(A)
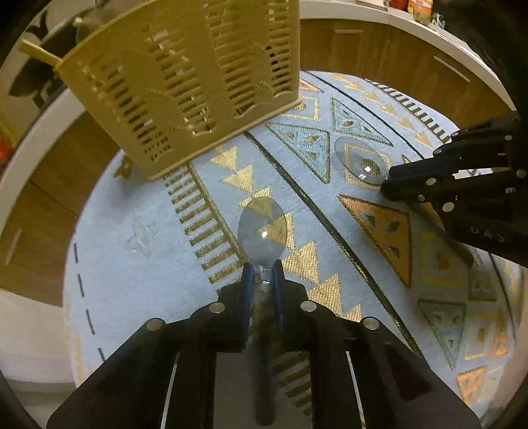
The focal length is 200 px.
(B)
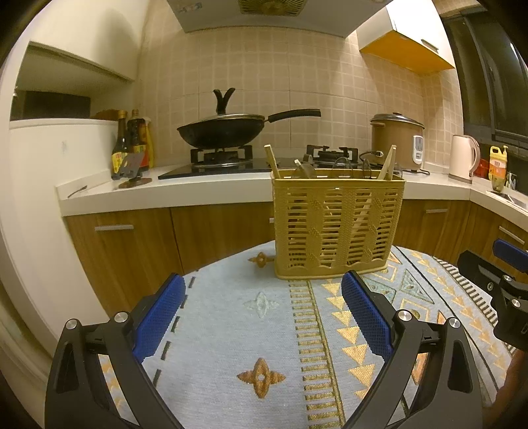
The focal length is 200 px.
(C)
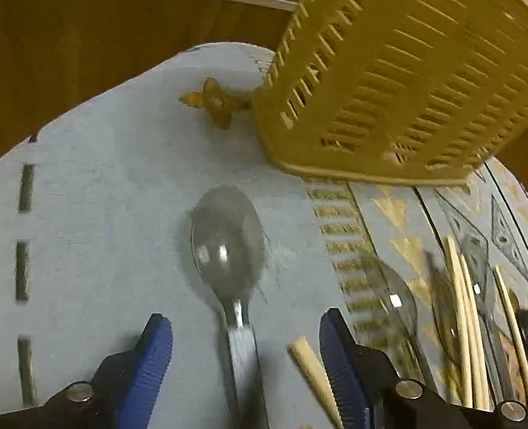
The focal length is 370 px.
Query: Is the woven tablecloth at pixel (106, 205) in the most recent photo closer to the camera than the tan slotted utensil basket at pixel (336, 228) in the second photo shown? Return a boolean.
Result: True
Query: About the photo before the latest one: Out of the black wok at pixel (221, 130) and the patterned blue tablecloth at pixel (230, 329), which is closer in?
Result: patterned blue tablecloth
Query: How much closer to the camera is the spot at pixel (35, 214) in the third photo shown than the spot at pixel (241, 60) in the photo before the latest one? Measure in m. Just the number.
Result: 0.642
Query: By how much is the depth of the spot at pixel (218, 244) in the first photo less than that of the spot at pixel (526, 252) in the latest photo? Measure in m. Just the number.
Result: 0.123
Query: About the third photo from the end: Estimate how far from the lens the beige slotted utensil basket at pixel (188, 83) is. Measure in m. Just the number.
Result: 0.114
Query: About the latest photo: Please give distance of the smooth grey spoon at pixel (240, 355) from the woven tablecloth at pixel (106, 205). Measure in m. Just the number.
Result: 0.086
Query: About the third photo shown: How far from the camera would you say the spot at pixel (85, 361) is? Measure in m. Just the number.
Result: 0.115
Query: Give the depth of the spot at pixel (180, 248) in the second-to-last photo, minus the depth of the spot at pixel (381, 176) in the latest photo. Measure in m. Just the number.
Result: 0.248
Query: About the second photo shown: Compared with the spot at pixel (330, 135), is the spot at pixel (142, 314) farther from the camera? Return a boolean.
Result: False
